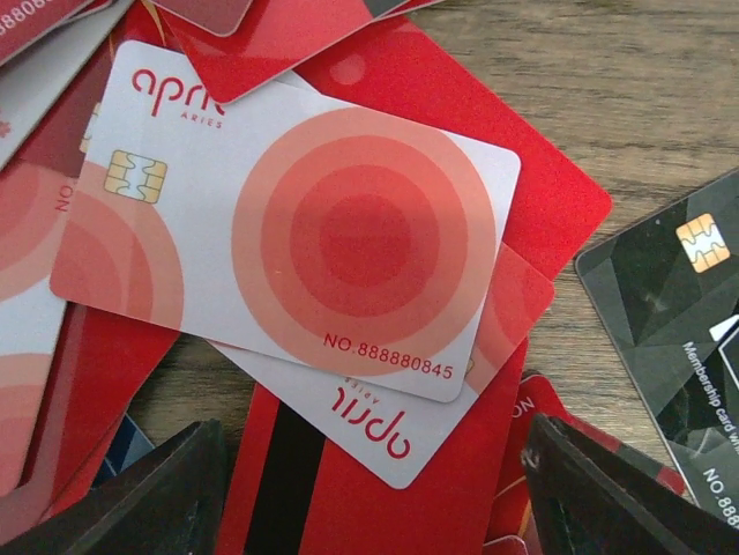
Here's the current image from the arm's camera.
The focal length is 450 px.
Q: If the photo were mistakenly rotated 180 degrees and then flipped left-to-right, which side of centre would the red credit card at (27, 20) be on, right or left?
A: left
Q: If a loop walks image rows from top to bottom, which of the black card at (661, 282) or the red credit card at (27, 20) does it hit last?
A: the black card
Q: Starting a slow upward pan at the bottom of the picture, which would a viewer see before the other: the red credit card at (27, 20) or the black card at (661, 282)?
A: the black card
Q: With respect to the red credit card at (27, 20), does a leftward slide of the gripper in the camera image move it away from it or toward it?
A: toward it
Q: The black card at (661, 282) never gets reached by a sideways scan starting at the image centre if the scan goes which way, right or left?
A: left
